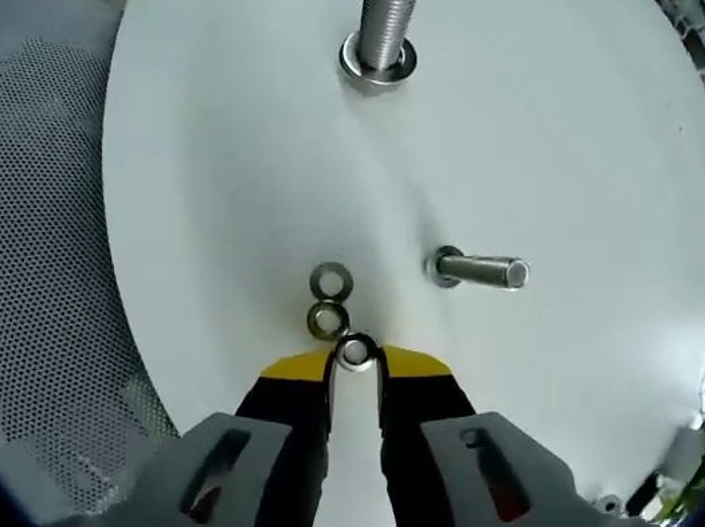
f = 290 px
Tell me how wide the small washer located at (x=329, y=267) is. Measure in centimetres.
1.9 centimetres
